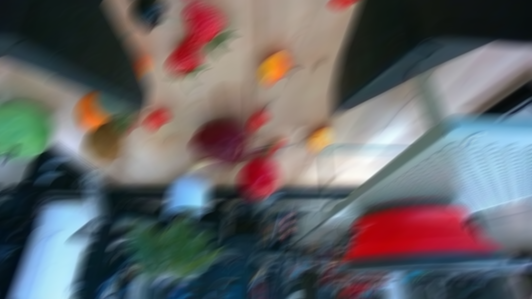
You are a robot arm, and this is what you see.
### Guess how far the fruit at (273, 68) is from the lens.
The fruit at (273, 68) sits about 293mm away.

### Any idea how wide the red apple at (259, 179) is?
76mm, roughly.

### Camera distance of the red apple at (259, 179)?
Maybe 532mm.

